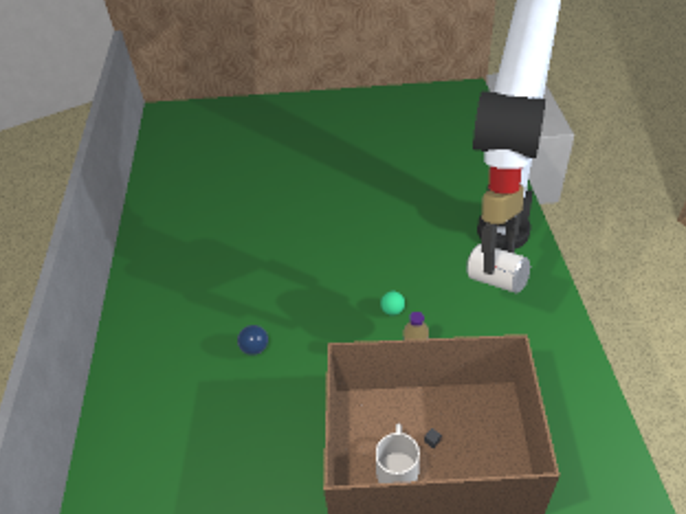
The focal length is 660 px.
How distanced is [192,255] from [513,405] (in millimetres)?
893

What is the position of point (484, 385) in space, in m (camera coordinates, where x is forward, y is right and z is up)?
(1.409, 0.312, -0.281)

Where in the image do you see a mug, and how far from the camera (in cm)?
[396, 457], 130.7 cm

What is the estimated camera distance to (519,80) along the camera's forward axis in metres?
1.155

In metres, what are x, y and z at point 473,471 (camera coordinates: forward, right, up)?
(1.278, 0.261, -0.424)

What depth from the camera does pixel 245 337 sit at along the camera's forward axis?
147.2 cm

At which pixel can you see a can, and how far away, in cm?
[504,269], 125.8 cm

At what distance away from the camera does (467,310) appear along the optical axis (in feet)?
5.114

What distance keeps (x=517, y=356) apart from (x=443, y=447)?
24.0 centimetres

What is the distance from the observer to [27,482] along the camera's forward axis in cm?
118.8

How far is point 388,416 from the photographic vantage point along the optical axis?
4.517 feet

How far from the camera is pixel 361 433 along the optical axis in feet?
4.442

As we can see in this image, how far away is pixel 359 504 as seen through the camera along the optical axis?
1.150m

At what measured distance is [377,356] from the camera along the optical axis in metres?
1.337
